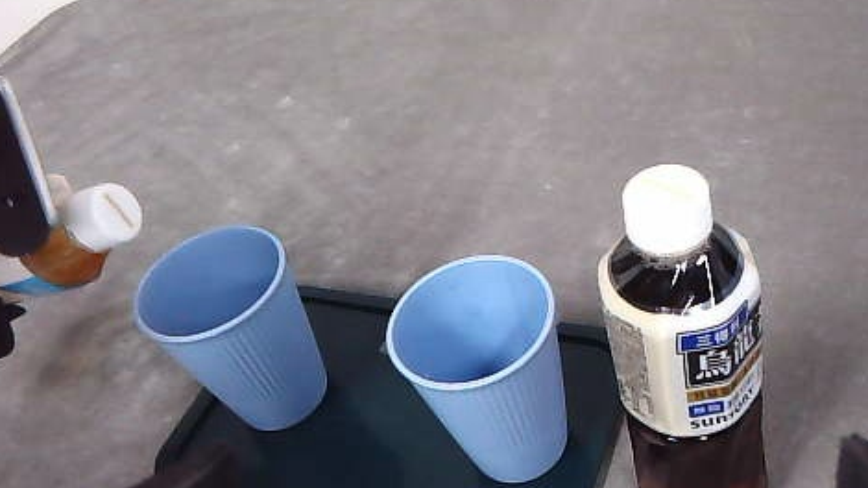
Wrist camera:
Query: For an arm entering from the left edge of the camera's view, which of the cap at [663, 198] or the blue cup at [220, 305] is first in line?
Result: the blue cup
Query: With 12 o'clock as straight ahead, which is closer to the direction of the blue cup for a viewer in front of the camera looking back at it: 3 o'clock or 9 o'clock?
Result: 3 o'clock
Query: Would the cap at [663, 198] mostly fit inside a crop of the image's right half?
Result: yes
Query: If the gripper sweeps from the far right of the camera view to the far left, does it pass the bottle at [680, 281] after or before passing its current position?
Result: before
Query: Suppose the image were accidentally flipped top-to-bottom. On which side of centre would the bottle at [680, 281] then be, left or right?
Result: right
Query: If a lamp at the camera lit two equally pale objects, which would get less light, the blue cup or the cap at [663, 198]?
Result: the blue cup
